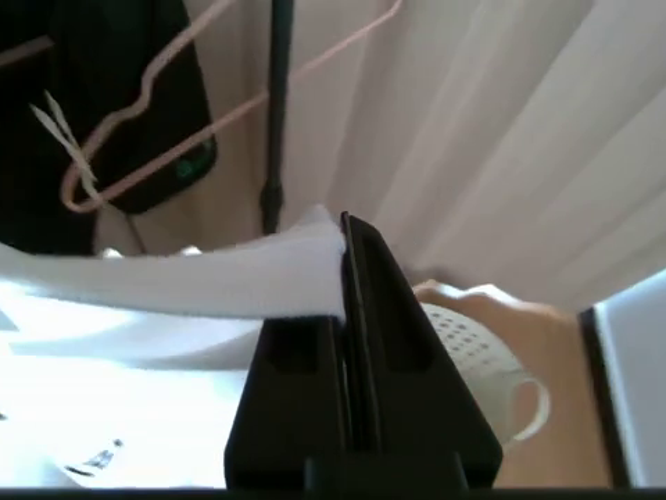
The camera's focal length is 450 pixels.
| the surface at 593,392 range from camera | 146.6 cm |
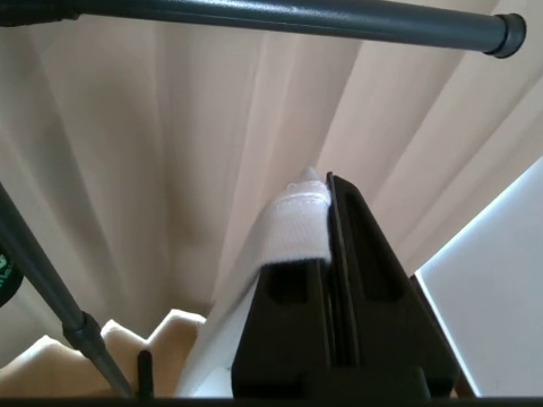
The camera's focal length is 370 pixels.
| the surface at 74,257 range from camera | 81.7 cm |
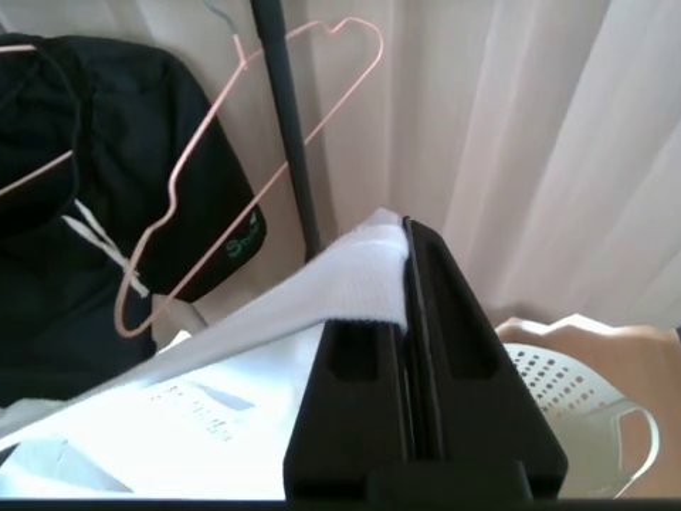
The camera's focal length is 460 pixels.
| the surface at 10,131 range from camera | 49.6 cm |
